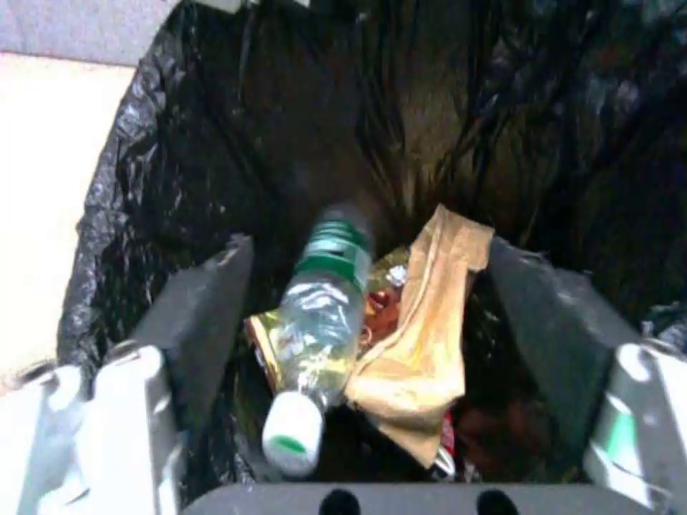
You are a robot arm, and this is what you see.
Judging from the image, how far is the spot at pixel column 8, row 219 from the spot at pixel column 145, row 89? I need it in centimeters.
41.8 centimetres
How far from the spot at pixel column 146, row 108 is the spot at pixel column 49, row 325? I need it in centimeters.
33.5 centimetres
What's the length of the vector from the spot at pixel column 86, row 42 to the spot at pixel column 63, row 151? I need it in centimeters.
18.0 centimetres
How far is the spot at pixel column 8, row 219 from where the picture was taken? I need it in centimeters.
45.7 centimetres
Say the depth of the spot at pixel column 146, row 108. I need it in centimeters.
20.0 centimetres
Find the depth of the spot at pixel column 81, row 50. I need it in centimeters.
60.9 centimetres
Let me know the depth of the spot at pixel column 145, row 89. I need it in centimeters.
20.0 centimetres
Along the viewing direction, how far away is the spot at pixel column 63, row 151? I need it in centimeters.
52.7 centimetres
